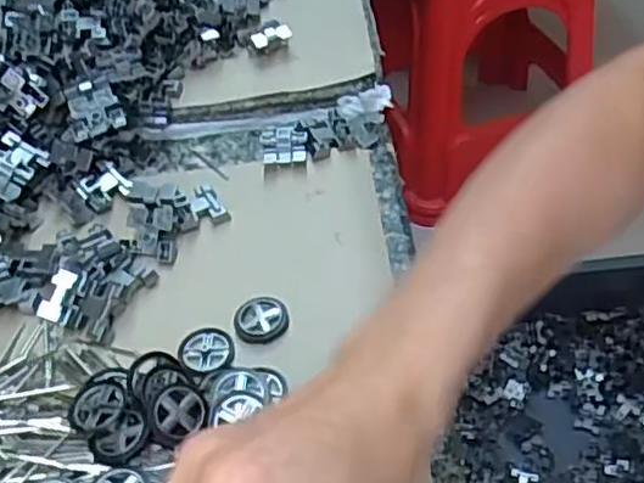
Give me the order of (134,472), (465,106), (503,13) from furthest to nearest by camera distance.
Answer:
(465,106), (503,13), (134,472)

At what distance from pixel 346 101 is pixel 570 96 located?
0.618 feet

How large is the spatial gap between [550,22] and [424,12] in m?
0.243

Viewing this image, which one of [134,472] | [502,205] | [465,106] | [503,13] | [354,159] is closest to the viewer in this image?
[502,205]

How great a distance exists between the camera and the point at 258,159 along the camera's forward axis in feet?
1.602

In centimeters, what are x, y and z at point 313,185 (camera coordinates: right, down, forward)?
(-0.5, -3.4, 46.1)

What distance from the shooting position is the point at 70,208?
46.2 centimetres

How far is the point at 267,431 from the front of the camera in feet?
0.736

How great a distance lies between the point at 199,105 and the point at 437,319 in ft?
0.975

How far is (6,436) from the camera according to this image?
0.348 m

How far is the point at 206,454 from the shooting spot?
8.60 inches

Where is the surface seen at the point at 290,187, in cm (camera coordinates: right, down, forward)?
(-1.9, -3.3, 46.2)

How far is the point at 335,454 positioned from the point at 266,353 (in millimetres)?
159

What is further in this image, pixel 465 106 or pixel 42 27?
pixel 465 106

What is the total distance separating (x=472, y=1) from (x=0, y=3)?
34.15 inches

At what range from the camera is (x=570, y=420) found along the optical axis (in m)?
0.982

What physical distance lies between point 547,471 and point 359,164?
2.017 ft

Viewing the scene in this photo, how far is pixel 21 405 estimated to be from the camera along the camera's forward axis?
1.187 feet

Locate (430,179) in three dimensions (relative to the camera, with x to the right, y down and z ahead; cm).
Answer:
(19.3, -11.0, 133.9)

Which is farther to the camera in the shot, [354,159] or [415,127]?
[415,127]

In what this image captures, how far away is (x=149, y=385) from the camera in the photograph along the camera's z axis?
1.145 feet

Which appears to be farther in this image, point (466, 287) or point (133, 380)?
point (133, 380)

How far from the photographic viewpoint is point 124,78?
0.490 meters
